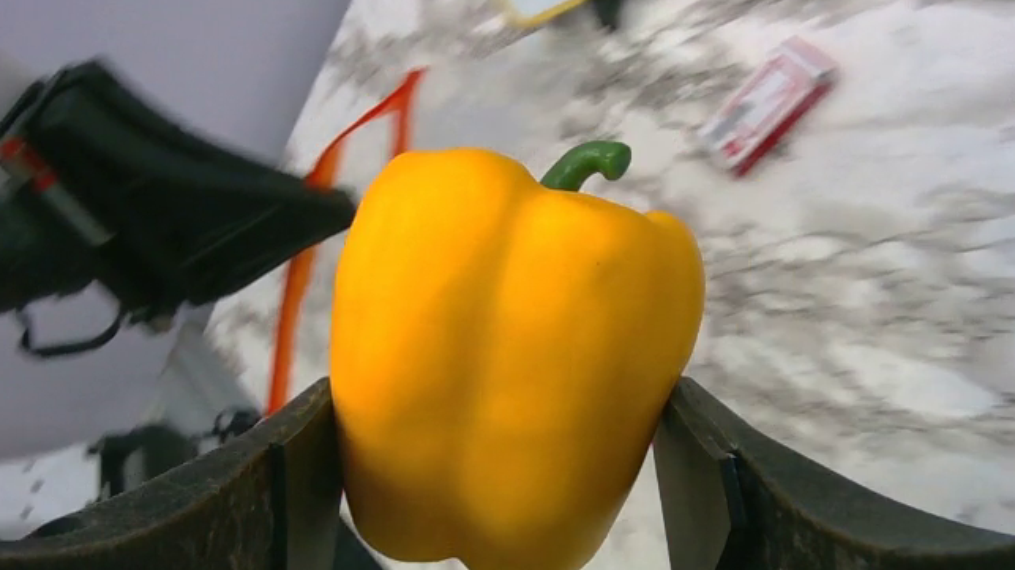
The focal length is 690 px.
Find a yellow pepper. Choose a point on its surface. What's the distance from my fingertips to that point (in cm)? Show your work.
Where the fingertips would meet: at (507, 387), depth ≈ 14.9 cm
Yellow pepper: at (521, 289), depth ≈ 11.2 cm
Forward = object depth - fingertip depth = 11.2 - 14.9 = -3.7 cm
Right of the fingertips ≈ 0.4 cm
Down from the fingertips ≈ -2.1 cm
Total distance = √(forward² + right² + down²) = √((-3.7)² + 0.4² + (-2.1)²) = 4.3 cm
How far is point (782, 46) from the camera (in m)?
0.386
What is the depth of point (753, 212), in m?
0.390
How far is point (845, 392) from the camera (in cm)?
33.8
